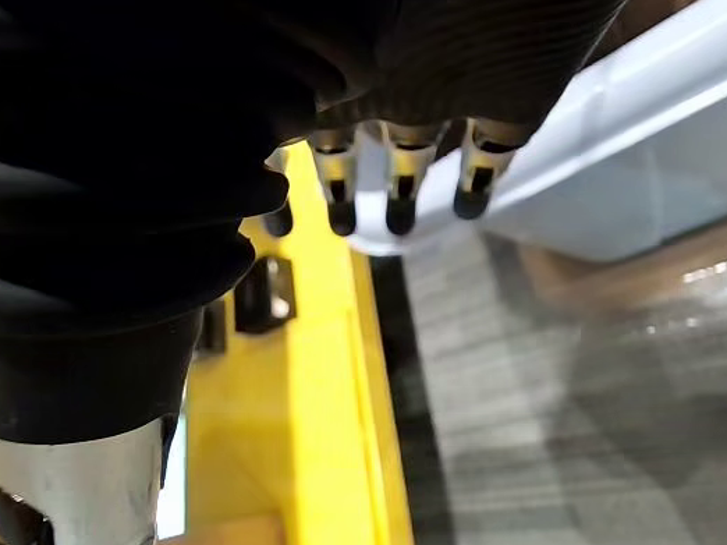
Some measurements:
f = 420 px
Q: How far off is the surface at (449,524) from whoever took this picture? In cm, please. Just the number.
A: 64.3
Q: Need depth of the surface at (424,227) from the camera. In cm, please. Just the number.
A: 20.2
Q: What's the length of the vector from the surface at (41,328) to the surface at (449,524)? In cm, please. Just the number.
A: 73.0
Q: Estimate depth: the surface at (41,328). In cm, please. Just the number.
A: 4.5
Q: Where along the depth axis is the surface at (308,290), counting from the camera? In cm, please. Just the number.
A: 62.7
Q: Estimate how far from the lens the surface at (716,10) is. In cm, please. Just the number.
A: 12.9
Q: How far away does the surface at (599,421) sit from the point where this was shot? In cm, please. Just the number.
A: 54.6
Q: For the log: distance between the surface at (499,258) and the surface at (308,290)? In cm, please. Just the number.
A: 30.1
